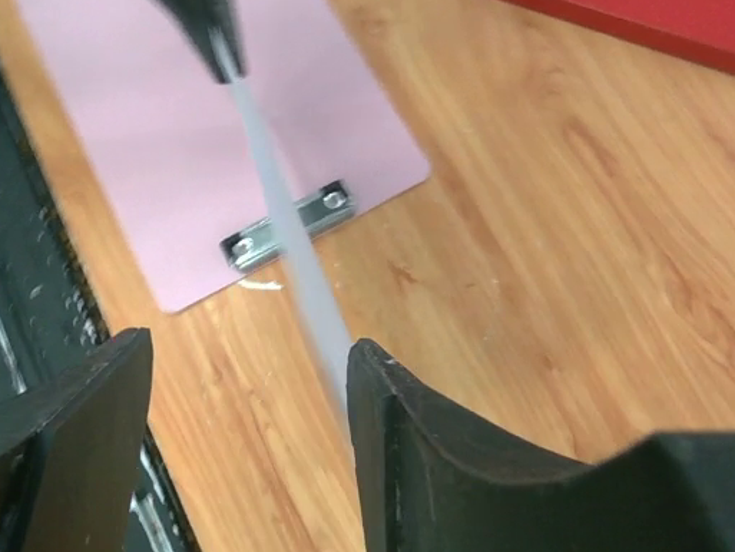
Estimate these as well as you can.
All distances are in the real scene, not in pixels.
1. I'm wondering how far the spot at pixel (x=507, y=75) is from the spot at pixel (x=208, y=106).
22 cm
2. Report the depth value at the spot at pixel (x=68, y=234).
43 cm
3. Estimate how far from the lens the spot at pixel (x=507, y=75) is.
47 cm
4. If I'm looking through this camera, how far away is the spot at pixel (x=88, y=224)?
43 cm
